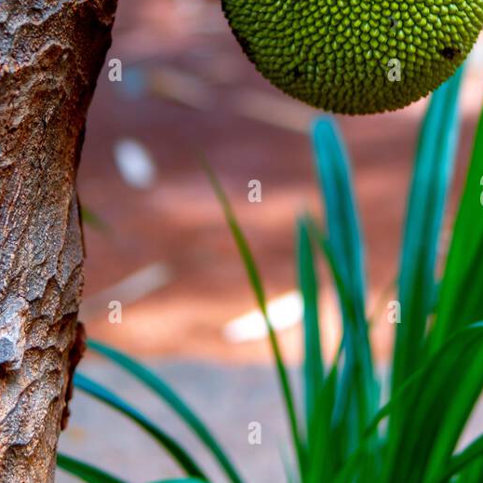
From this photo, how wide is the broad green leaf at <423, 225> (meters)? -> ~0.030 meters.
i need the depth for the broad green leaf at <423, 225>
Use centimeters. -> ~165.9 centimeters.
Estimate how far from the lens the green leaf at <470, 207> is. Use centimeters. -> ~150.2 centimeters.
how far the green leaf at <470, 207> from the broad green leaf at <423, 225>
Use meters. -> ~0.162 meters.
